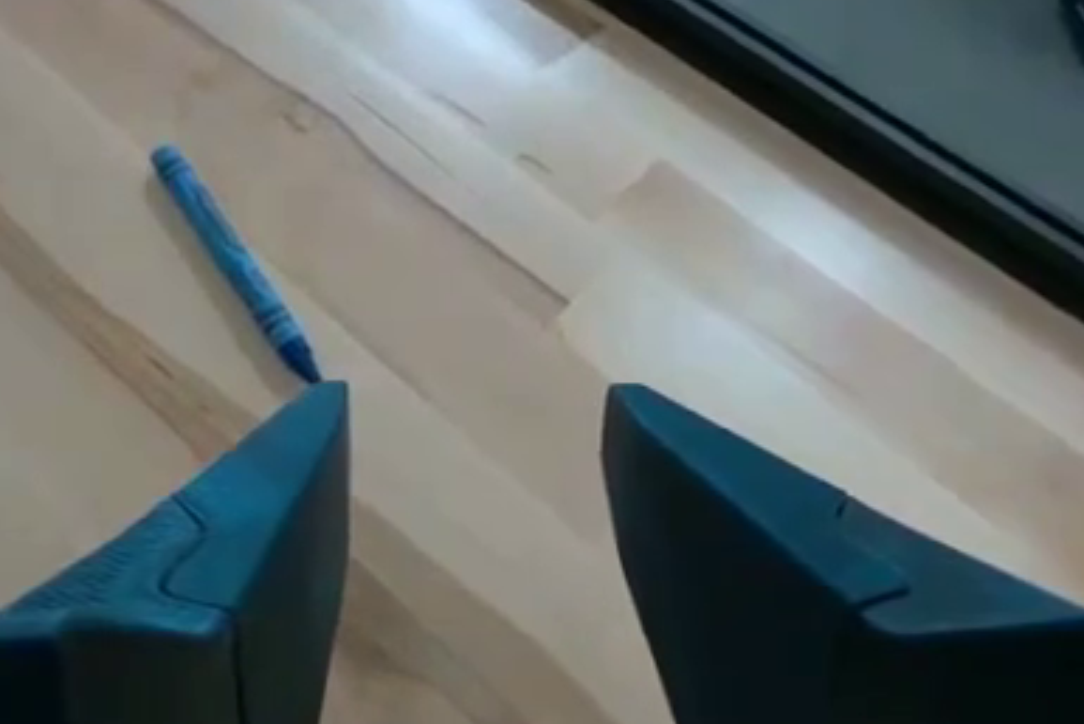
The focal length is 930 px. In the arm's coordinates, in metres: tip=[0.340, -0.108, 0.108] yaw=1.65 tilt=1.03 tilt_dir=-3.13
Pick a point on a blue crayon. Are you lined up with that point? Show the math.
Blue crayon: at (232, 280)
Spot straight below the gripper: (405, 695)
Error right in the image ~ -0.051 m
Error up in the image ~ 0.107 m
Image right, in the arm's axes = (cos(yaw), sin(yaw)) = (cos(1.65), sin(1.65)) = (-0.079, 0.997)
Image up, in the arm's axes = (-sin(yaw), cos(yaw)) = (-0.997, -0.079)
Move = error right * image right + error up * image up = -0.051 * (-0.079, 0.997) + 0.107 * (-0.997, -0.079) = (-0.103, -0.059) m
New position = tip + move = (0.340, -0.108) + (-0.103, -0.059) = (0.237, -0.167) m
Length of the move = sqrt((-0.103)**2 + (-0.059)**2) = 0.119 m
Lined up (within 0.02 m)? 0.119 >= 0.02, so no
